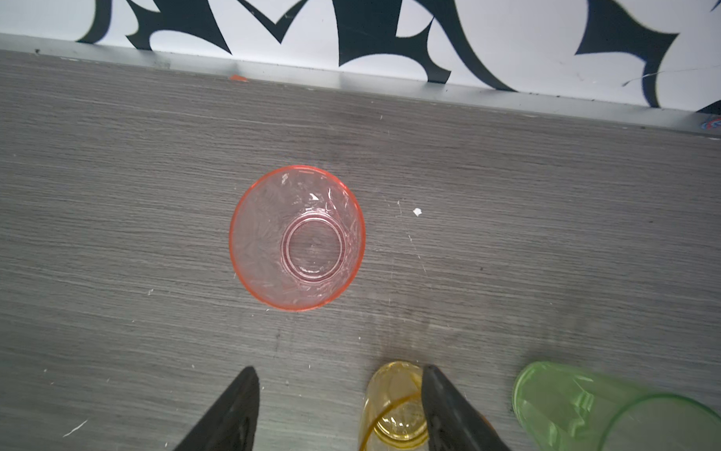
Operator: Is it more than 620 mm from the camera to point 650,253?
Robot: no
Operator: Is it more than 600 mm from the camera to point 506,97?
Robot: no
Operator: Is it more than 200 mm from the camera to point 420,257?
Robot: yes
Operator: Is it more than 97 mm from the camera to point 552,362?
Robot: yes
